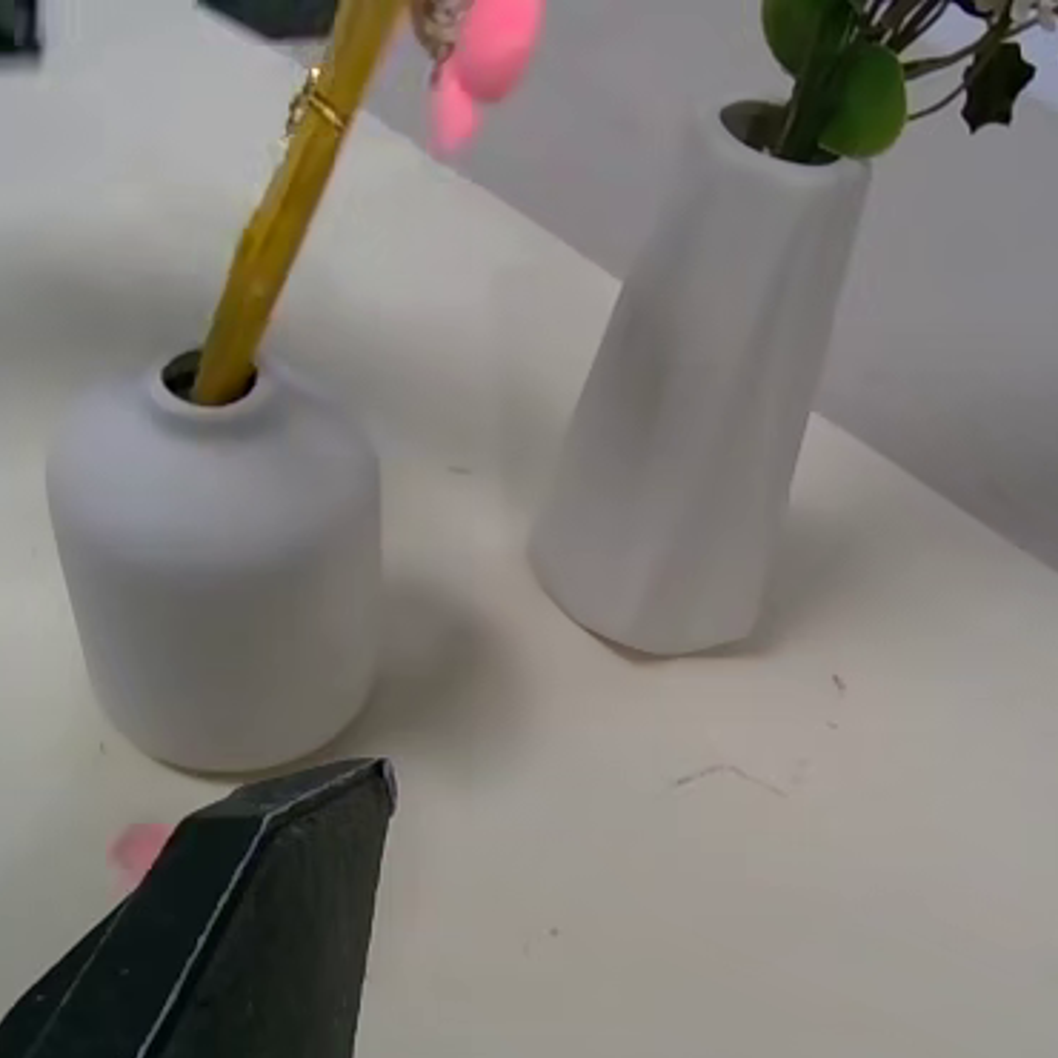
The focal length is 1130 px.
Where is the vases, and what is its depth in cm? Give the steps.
Location: (213, 587)
Endpoints: (63, 572), (380, 564)
Size in pixels = √((380 − 63)² + (572 − 564)²) = 317 px
Physical size ≈ 6.7 cm
Depth = focal length × physical size / size in pixels = 1130 × 6.7 / 317 = 23.9 cm
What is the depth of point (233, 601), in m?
0.236
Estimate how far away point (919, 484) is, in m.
0.435
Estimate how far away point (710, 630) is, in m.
0.335
